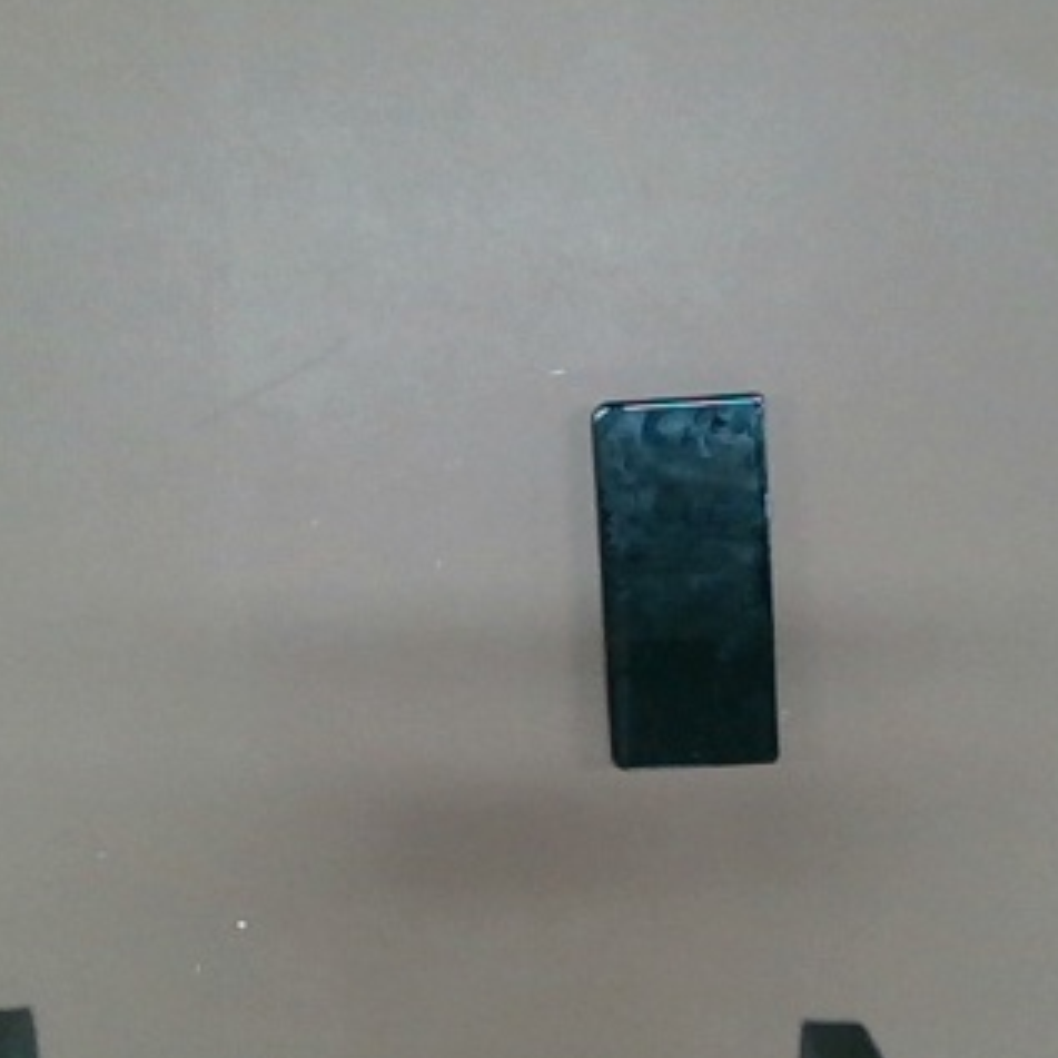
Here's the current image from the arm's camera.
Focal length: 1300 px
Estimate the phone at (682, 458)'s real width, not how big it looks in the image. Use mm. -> 70 millimetres
